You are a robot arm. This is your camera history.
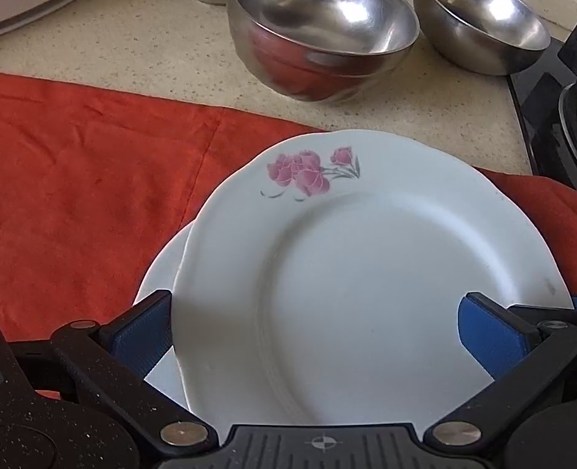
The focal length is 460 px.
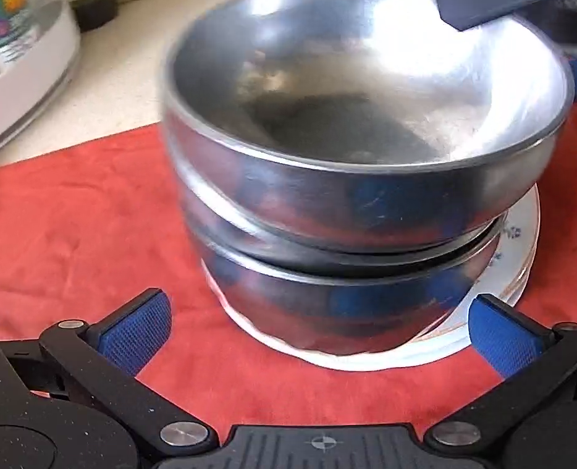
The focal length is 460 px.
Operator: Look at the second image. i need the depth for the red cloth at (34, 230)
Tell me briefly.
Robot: I'd estimate 0.272 m.
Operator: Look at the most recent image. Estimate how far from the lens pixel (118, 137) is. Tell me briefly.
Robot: I'd say 0.325 m.
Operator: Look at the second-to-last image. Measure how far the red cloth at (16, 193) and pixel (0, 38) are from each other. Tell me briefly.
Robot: The distance is about 0.143 m.
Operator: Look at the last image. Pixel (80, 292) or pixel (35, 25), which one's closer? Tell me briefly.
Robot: pixel (80, 292)
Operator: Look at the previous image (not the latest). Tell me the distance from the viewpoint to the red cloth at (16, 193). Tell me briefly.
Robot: The camera is 0.201 m from the red cloth at (16, 193).
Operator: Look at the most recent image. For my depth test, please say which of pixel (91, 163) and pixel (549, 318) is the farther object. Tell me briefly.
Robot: Pixel (91, 163) is the farther one.
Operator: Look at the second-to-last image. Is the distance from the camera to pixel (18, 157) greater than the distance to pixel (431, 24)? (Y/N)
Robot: N
